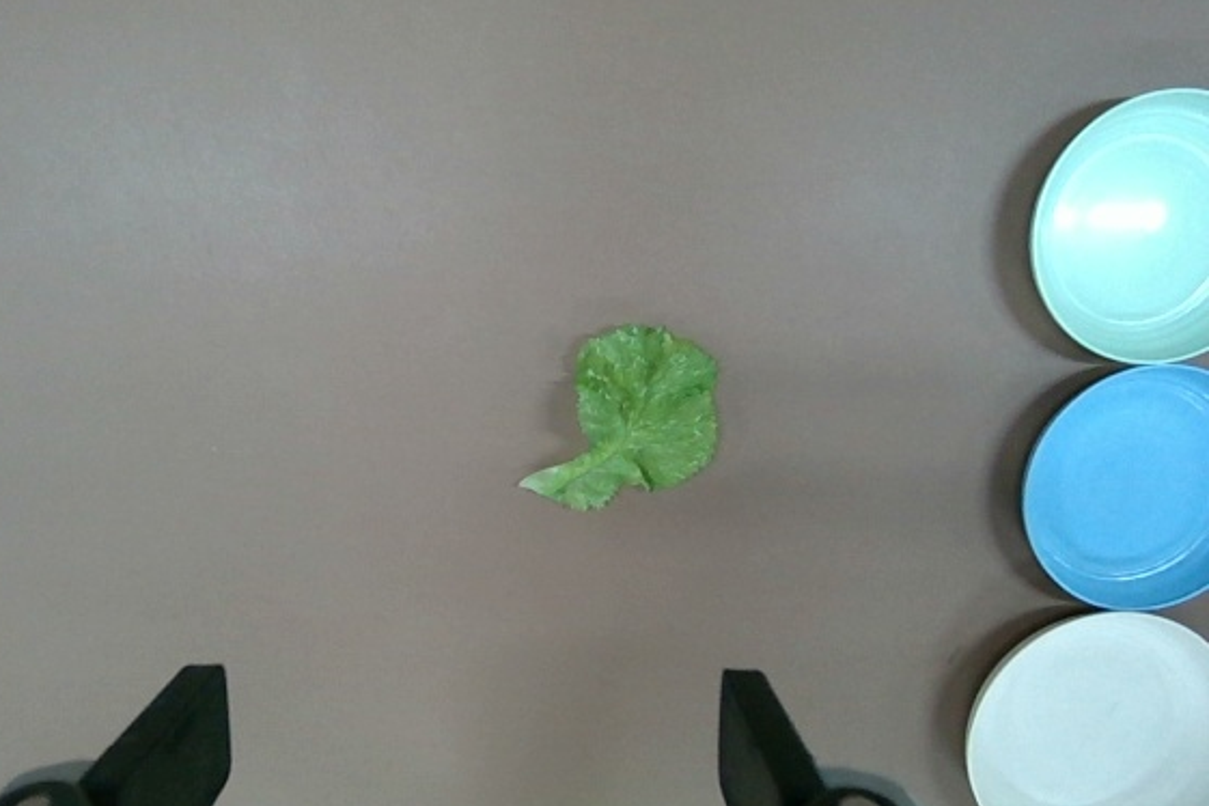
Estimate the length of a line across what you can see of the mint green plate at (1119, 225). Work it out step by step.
Real size ≈ 18.4 cm
Edge pixels: (1119, 106), (1119, 358)
Apparent size = 358 − 106 = 252 px
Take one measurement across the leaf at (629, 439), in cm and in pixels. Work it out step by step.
Real size ≈ 14.4 cm
Edge pixels: (599, 507), (677, 337)
Apparent size = √((677 − 599)² + (507 − 337)²) = 187 px
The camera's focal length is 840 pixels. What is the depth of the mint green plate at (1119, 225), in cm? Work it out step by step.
Depth = focal length × real size / apparent size = 840 × 18.4 / 252 = 61.3 cm
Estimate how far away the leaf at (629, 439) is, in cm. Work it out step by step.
Depth = focal length × real size / apparent size = 840 × 14.4 / 187 = 64.7 cm
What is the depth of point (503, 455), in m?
0.648
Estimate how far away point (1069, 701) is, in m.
0.687
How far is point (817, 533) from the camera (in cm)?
66.7
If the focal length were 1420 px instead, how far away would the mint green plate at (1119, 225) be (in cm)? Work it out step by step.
Depth = focal length × real size / apparent size = 1420 × 18.4 / 252 = 103.7 cm
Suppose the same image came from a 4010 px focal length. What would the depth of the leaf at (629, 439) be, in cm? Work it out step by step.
Depth = focal length × real size / apparent size = 4010 × 14.4 / 187 = 308.8 cm
